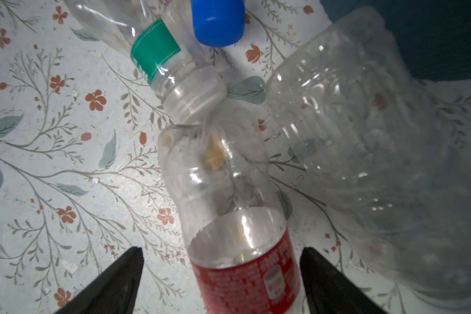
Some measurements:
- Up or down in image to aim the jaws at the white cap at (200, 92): up
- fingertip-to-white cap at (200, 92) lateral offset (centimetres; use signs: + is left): 1.1
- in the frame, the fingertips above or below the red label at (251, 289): above
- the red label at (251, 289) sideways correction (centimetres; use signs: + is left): -1.5
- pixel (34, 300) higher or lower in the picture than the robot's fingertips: lower
